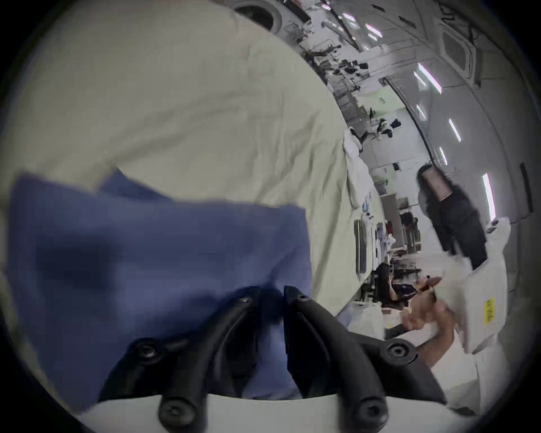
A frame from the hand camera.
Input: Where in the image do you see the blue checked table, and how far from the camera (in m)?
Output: I can't tell, because I don't see any blue checked table.
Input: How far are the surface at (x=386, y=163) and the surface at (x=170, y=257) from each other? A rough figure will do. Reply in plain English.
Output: Approximately 5.09 m.
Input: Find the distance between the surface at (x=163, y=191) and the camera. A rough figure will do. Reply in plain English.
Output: The surface at (x=163, y=191) sits about 0.11 m away.
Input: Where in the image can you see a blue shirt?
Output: (x=152, y=263)
